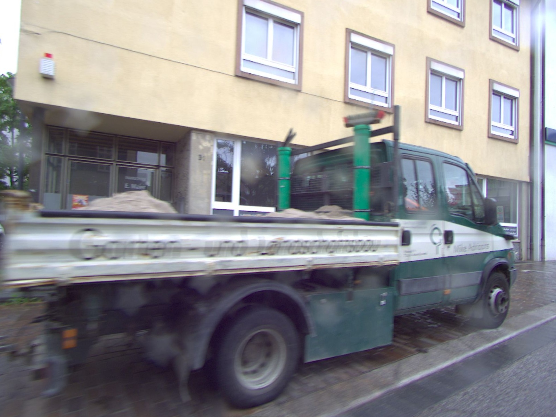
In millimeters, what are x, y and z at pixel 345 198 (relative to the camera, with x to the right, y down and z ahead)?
(778, -112, 4017)

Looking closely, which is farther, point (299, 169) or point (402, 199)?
point (299, 169)

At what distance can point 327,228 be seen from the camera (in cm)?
296

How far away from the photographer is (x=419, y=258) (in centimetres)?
386

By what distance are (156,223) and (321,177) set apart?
2631 mm

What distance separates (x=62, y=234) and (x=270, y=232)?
137 cm

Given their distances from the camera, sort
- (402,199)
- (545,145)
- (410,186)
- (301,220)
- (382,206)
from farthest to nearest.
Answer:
(545,145)
(410,186)
(402,199)
(382,206)
(301,220)

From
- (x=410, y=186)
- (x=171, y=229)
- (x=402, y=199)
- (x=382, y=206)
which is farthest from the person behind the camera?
(x=410, y=186)

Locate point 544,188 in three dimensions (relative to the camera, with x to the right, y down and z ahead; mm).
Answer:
(10092, -734, 13564)

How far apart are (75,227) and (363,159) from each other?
9.08 feet

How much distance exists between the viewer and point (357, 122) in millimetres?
3636

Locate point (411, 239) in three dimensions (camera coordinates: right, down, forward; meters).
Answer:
(1.47, 0.33, 3.86)

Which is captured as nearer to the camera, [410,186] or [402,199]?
[402,199]

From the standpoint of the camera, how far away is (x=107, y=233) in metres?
1.92

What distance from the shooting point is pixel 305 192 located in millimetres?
4711

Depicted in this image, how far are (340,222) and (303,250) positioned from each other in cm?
44

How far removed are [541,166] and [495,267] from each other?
11.1 metres

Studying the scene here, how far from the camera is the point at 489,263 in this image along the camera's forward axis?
200 inches

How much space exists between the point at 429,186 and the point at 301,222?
201 centimetres

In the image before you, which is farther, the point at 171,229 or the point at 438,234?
the point at 438,234

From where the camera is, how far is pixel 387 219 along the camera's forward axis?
3.45 m

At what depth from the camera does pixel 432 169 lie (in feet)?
13.6

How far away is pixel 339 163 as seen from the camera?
12.9 feet
